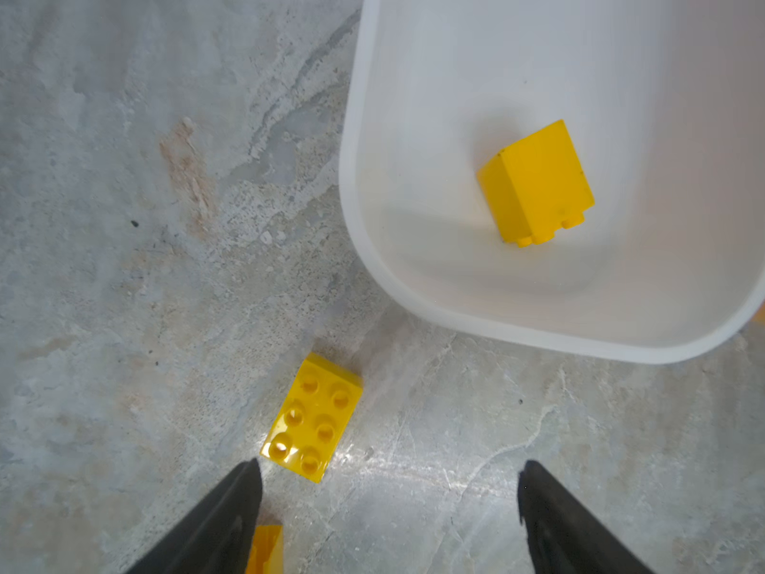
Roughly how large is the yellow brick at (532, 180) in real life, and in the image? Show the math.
Actual span ≈ 4.1 cm
Edges: (517, 142), (554, 232)
Span in pixels = sqrt((554 - 517)^2 + (232 - 142)^2) = 97 px
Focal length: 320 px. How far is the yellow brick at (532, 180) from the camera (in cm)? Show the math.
Depth = focal length * actual span / span in pixels = 320 * 4.1 / 97 = 13.5 cm
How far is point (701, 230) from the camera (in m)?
0.141
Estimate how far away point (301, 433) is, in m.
0.152
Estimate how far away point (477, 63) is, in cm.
16.9
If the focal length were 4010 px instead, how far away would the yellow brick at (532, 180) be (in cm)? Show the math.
Depth = focal length * actual span / span in pixels = 4010 * 4.1 / 97 = 169.5 cm
